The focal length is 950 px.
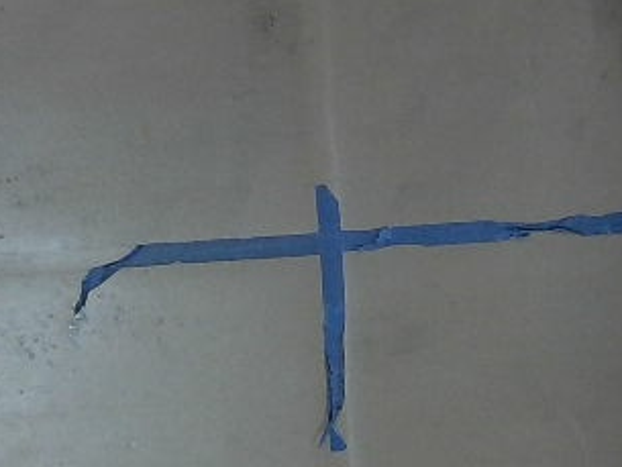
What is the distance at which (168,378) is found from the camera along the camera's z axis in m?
0.442

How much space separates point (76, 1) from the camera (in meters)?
0.403

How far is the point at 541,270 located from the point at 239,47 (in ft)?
0.552

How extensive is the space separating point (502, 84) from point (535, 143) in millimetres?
30

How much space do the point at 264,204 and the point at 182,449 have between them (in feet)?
0.409

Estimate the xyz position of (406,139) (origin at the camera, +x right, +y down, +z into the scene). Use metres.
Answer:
(0.042, -0.041, 0.417)

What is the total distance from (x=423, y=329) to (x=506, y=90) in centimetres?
11.4

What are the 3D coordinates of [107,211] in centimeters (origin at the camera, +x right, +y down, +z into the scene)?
(-9.1, -1.0, 42.4)

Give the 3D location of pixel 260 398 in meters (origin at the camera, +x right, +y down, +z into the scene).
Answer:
(-0.024, 0.077, 0.445)

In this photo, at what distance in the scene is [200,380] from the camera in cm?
44.3

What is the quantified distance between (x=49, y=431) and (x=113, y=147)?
0.456 feet

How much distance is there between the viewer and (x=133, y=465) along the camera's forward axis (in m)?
0.452

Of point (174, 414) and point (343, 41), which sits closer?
point (343, 41)

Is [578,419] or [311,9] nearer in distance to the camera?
[311,9]

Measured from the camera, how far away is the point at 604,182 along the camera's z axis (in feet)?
1.386

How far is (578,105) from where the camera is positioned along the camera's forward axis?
41.4 cm

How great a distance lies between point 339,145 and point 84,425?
17.8 centimetres

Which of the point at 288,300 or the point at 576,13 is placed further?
the point at 288,300

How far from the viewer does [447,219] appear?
1.397 feet

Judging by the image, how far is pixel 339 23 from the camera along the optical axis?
1.331 feet

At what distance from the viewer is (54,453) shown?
1.479 feet
